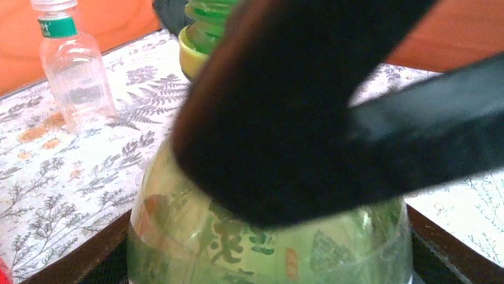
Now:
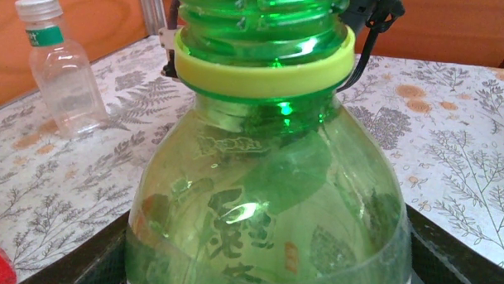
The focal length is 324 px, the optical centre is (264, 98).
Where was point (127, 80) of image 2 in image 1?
[138, 75]
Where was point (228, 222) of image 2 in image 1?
moved
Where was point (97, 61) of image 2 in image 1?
[108, 52]
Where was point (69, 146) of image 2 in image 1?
[75, 143]
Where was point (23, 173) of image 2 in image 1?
[27, 169]
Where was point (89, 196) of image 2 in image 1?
[94, 200]
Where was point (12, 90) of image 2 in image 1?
[21, 78]
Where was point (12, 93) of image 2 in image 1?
[20, 80]
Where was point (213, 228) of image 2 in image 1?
moved
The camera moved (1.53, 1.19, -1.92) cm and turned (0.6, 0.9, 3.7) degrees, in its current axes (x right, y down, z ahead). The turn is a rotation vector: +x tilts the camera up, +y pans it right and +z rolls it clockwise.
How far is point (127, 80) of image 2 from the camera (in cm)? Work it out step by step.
In image 1: (138, 75)
Lens distortion: small
Without the rotation = (138, 75) rotated by (-0.6, -0.9, -3.7) degrees = (131, 87)
Parallax in y = 87 − 80 = 7 px, too small to triangulate
Depth by eye ≈ 53.6 cm
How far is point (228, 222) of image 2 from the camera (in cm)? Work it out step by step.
In image 1: it moved, so can't triangulate
Depth by eye ≈ 6.7 cm
